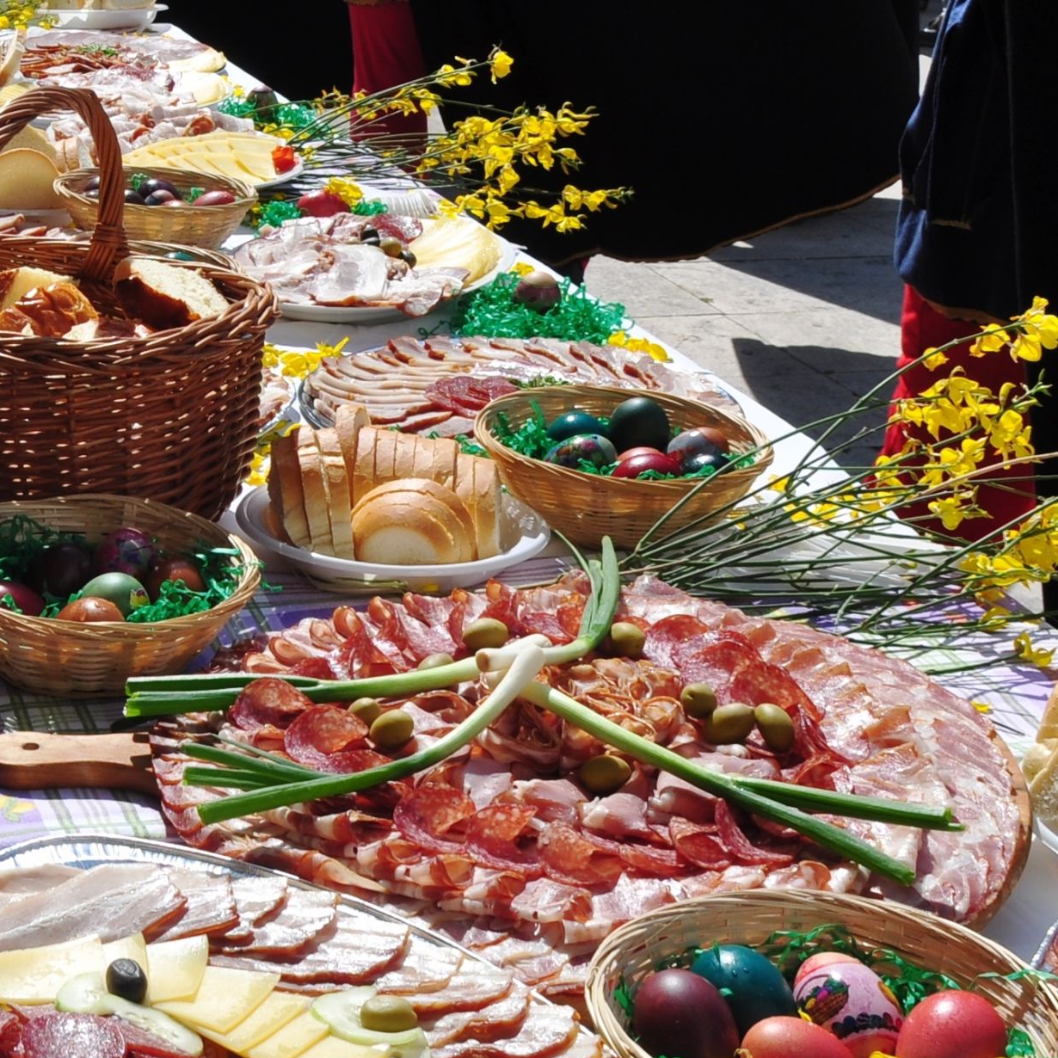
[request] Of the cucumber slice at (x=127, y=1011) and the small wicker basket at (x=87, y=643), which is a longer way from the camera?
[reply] Looks like the small wicker basket.
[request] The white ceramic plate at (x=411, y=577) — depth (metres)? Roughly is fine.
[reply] 1.8 metres from the camera.
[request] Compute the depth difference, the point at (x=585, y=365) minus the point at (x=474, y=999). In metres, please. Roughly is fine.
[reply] Around 0.9 metres deeper.
